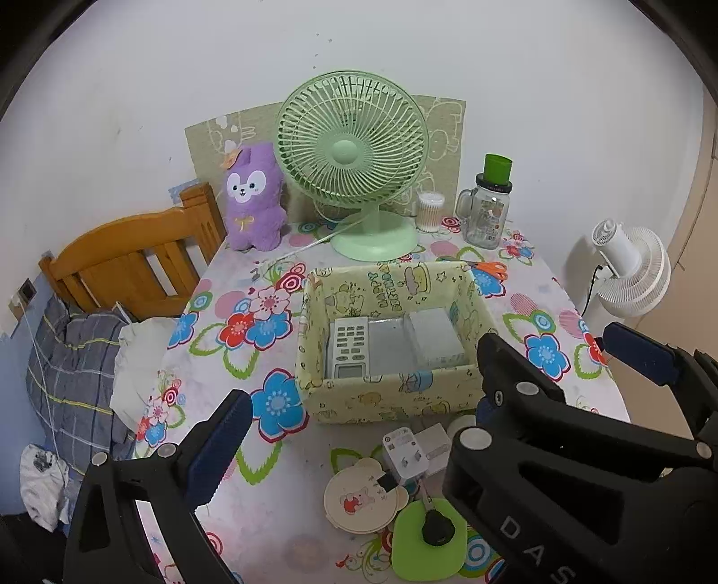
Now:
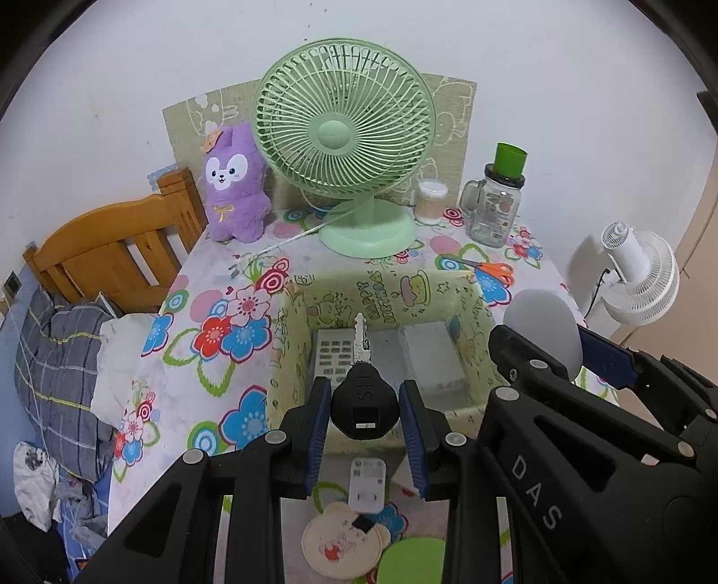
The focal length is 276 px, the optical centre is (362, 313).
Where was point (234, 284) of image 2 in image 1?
[256, 285]
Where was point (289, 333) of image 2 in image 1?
[312, 314]
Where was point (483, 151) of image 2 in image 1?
[474, 163]
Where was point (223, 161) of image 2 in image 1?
[243, 177]
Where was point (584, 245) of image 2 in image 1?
[578, 245]
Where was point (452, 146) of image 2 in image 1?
[447, 160]
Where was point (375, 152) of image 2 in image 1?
[379, 166]
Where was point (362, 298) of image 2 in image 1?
[372, 288]
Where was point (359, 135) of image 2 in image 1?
[365, 152]
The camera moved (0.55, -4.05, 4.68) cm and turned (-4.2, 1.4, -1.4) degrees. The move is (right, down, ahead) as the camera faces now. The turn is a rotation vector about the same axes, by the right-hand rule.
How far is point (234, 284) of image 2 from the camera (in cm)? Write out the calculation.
Same point in image 1: (256, 285)
Lens distortion: too large to triangulate
Depth ≈ 40.4 cm
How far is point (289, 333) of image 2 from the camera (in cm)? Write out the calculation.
Same point in image 1: (312, 314)
Lens distortion: small
Corrected for the turn = (312, 314) rotated by (4.2, -1.4, 1.4) degrees = (305, 292)
Parallax in y = 292 - 333 = -41 px
Pixels from centre = 292 - 313 = -21 px
Depth = (focal length · move down - pixels from centre · move ahead) / parallax = (276 · (-4.05) - (-21) · 4.68) / (-41) = (-1117.8 - (-98.28)) / (-41) = -1019.52 / (-41) = 24.9 cm
